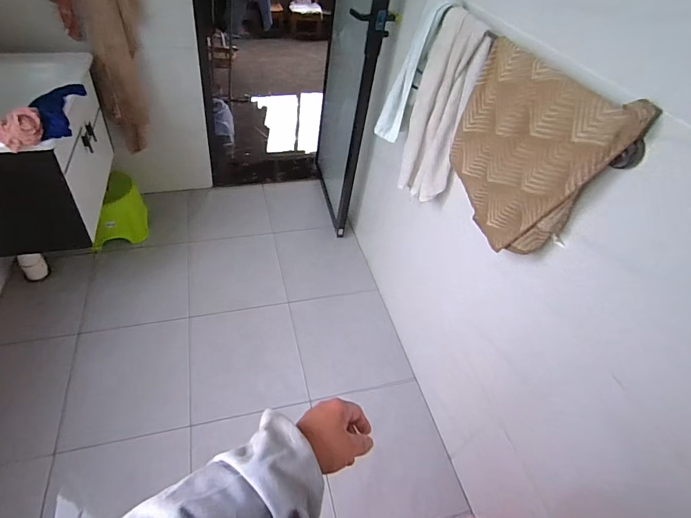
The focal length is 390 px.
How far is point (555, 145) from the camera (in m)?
0.72
